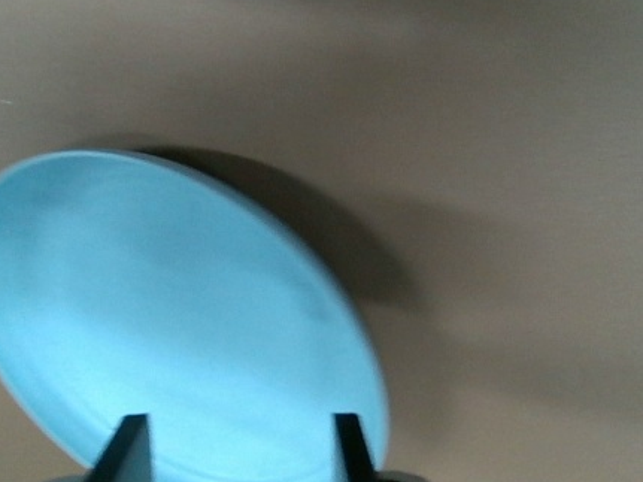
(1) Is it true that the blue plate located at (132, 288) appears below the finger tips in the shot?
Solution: No
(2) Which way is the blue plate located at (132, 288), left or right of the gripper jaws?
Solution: Left
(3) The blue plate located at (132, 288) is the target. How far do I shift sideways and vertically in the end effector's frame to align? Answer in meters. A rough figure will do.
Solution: 0.05 m to the left / 0.02 m up
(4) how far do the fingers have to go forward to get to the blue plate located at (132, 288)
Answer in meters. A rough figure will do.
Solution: 0.10 m
